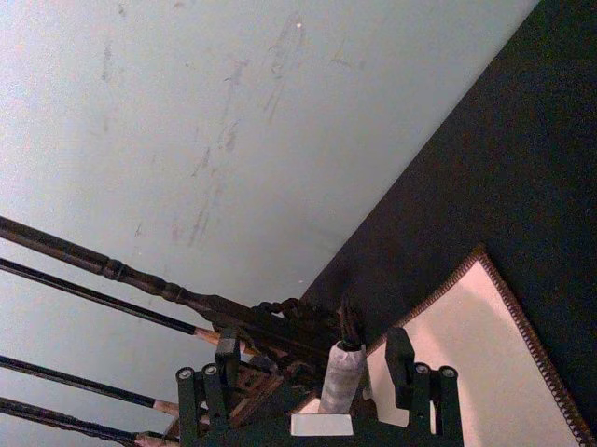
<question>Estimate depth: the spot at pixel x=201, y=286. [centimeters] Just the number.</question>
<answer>48.7</answer>
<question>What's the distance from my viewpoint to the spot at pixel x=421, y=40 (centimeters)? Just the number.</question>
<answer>29.9</answer>
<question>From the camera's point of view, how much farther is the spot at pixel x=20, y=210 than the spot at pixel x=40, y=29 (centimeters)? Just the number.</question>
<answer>11.5</answer>
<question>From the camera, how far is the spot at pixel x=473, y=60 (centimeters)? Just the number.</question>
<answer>30.7</answer>
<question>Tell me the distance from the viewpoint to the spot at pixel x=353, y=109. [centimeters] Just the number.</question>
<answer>33.6</answer>
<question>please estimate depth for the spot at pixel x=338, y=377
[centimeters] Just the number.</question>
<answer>15.1</answer>
